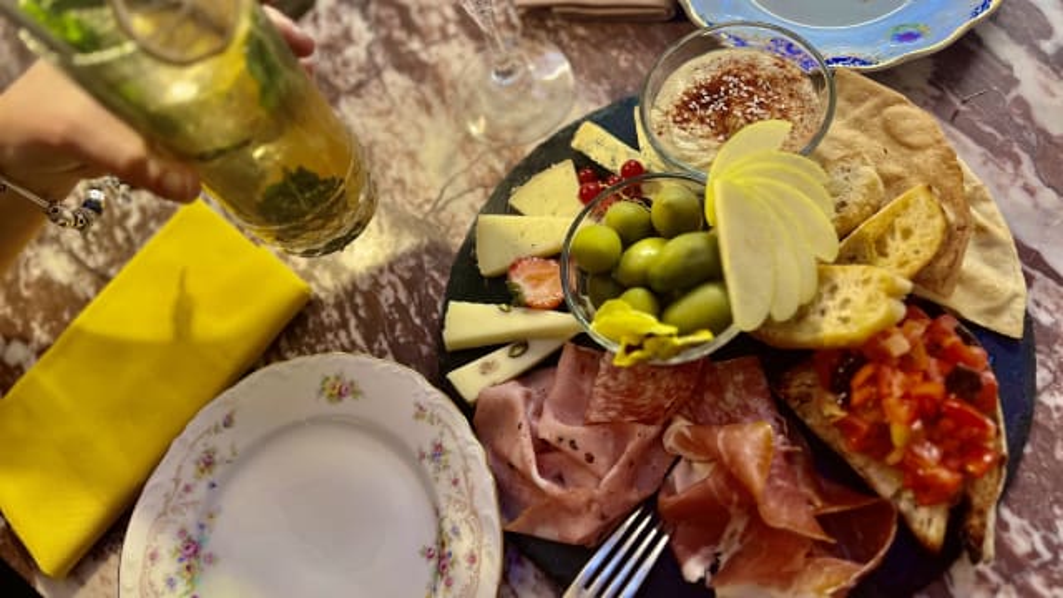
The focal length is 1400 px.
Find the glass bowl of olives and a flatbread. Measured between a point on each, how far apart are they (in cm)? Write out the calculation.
Glass bowl of olives: pixel (648, 271), depth ≈ 63.3 cm
Flatbread: pixel (901, 161), depth ≈ 67.6 cm
Gap across the image ≈ 13.7 cm
Depth gap = 67.6 − 63.3 = 4.3 cm
Distance = √(gap across the image² + depth gap²) = √(13.7² + 4.3²) = 14.4 cm
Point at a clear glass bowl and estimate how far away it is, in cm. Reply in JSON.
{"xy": [733, 92], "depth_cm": 71.5}
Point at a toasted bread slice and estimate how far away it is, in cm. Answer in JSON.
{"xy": [891, 475], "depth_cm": 62.3}
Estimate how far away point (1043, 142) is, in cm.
70.7
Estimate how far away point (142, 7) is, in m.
0.512
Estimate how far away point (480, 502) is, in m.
0.637
